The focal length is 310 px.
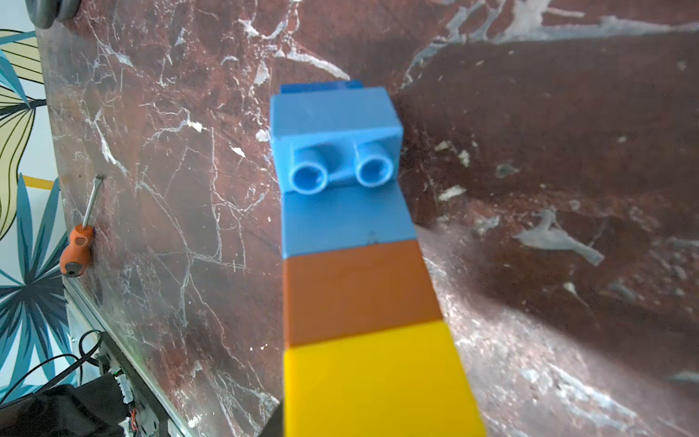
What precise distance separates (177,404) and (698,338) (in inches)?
16.95

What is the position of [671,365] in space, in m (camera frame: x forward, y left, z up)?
(0.088, -0.099, -0.042)

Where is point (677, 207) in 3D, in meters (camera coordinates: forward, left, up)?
(0.082, -0.093, 0.003)

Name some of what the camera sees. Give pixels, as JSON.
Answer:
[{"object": "orange brick", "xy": [357, 292]}, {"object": "long light blue brick", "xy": [336, 119]}]

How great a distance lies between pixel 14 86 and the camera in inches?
19.11

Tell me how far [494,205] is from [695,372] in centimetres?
7.3

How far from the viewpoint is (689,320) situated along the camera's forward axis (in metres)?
0.08

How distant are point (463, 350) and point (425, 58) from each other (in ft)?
0.37

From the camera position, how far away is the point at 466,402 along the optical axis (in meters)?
0.06

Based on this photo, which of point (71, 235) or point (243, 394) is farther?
point (71, 235)

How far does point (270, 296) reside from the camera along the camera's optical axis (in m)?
0.21

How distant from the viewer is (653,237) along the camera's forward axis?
8.6cm

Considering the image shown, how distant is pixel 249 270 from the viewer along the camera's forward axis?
0.22m

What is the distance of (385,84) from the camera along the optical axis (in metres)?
0.13

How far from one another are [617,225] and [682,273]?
0.02 meters

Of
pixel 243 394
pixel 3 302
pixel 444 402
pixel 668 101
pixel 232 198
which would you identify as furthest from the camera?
pixel 3 302

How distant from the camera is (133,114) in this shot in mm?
293

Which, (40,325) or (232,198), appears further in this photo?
(40,325)
